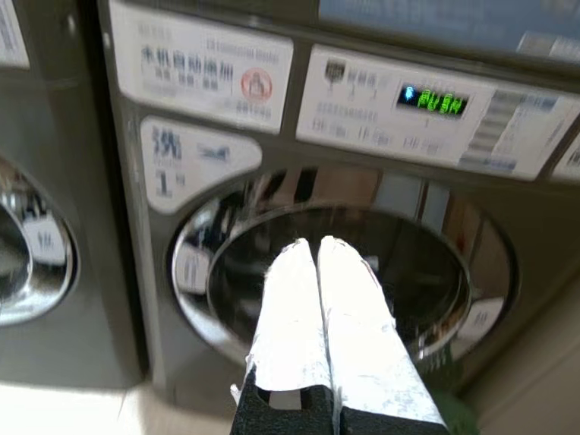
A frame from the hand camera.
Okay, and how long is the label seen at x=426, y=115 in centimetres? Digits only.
28.3

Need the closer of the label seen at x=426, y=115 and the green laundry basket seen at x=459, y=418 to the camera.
label

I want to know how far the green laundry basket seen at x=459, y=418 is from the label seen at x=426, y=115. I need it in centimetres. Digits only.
72.6

